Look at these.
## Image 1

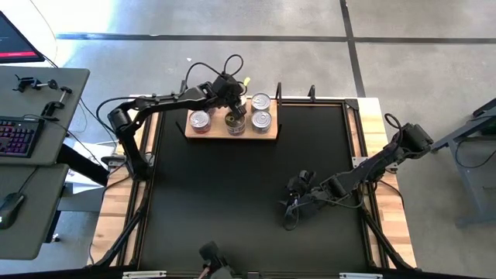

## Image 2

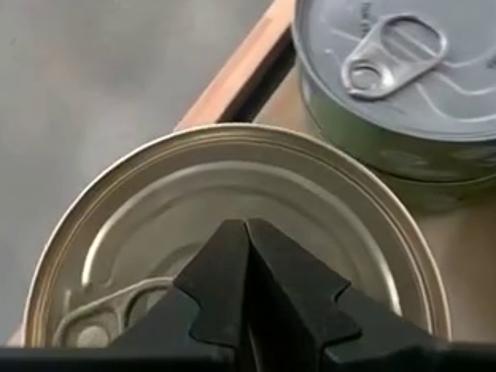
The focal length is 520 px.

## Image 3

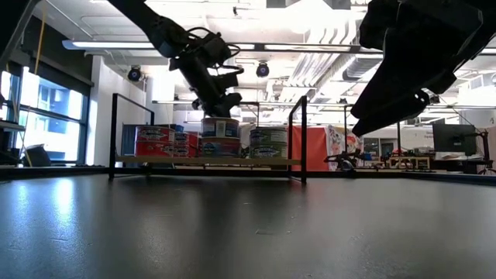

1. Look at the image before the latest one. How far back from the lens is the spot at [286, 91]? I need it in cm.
Roughly 21.7 cm.
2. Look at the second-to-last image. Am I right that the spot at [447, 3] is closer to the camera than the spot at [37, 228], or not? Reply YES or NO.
YES
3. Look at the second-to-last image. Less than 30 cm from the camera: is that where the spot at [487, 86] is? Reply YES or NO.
YES
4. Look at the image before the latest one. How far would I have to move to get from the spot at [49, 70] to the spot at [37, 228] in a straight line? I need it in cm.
About 45.8 cm, straight-line.
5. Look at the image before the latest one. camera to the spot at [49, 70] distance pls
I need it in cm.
That's 137.4 cm.
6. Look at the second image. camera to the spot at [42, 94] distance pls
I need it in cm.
Looks like 134.6 cm.
